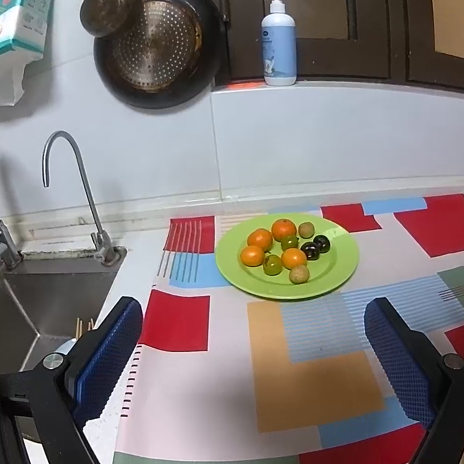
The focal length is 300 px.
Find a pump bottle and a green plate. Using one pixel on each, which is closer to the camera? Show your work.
Pump bottle: pixel (279, 41), depth ≈ 43.2 cm
Green plate: pixel (334, 277), depth ≈ 38.4 cm
Comparison: 38.4 < 43.2
Closer to the camera: green plate
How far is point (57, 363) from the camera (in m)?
0.064
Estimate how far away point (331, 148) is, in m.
0.527
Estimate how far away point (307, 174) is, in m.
0.549
